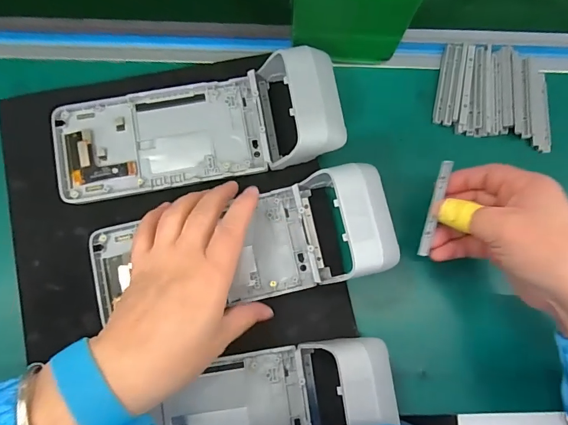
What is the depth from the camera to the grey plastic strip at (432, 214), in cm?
29.8
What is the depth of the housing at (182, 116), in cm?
30.4
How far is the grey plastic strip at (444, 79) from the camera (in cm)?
35.5
